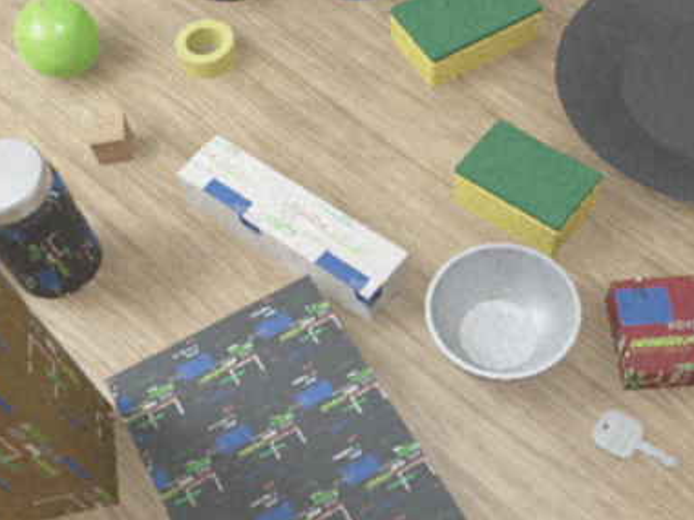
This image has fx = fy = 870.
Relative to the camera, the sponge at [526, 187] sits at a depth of 60.7 cm.
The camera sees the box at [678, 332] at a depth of 55.5 cm.
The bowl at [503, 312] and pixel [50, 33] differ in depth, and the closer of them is the bowl at [503, 312].
